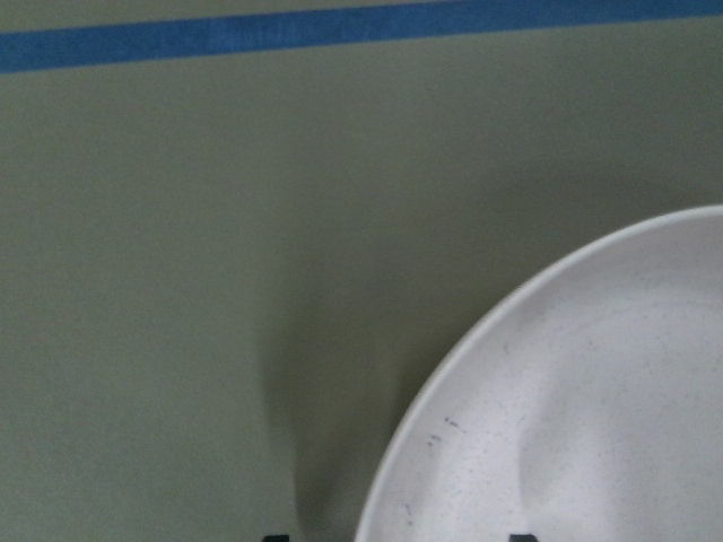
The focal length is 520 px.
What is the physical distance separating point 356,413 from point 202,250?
6.9 centimetres

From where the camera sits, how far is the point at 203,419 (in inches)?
6.12

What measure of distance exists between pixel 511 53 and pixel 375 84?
1.73 inches

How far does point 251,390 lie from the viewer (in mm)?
157

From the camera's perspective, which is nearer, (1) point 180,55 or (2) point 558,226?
(1) point 180,55

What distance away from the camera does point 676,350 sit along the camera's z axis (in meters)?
0.17

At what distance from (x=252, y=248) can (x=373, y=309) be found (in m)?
0.04

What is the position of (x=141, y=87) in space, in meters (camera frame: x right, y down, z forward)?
(-0.060, -0.051, 0.144)

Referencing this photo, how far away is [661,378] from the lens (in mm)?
168

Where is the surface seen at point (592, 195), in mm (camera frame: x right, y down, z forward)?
(75, -25, 171)

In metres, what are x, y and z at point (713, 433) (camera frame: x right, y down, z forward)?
(0.116, 0.053, 0.172)

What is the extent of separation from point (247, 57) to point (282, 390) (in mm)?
97

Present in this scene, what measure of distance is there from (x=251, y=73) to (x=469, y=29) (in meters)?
0.07

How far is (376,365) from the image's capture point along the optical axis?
16.4 cm

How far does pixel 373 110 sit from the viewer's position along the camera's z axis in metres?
0.15

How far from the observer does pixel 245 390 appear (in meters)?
0.16

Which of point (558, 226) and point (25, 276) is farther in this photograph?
point (558, 226)

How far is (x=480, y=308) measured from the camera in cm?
16.8

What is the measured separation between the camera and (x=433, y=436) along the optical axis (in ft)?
0.50

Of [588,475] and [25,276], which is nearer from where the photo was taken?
[25,276]

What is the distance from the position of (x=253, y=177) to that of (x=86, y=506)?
10.7 centimetres
